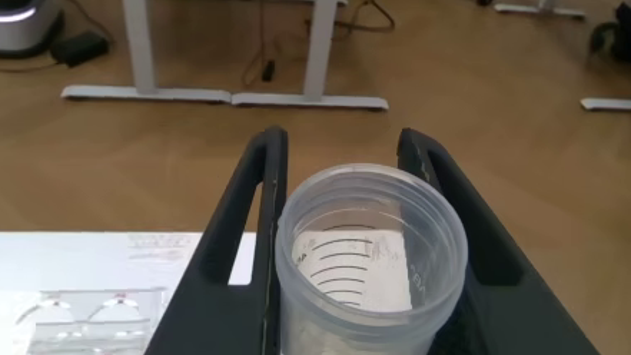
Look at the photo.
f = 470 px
> Which is nearer to us in this shot, the spot at x=305, y=112 or the spot at x=458, y=82?
The spot at x=305, y=112
> Distance to the spot at x=558, y=2 exceeds distance to the spot at x=191, y=75 by how much?
1.04 m
> What's the length of the vector from the spot at x=221, y=165 to the spot at x=378, y=59?
0.97 m
> Checking: how far is the spot at x=191, y=75 from the spot at x=558, y=2?
2.36 m
> Which is closer to the camera if you compare the spot at x=286, y=90 and the spot at x=221, y=165?
The spot at x=221, y=165
> How far away does the spot at x=378, y=59 sit from the point where this was shot?
2.07 m
> Tell me the distance between the spot at x=305, y=112 and the spot at x=458, y=82.
0.74 m
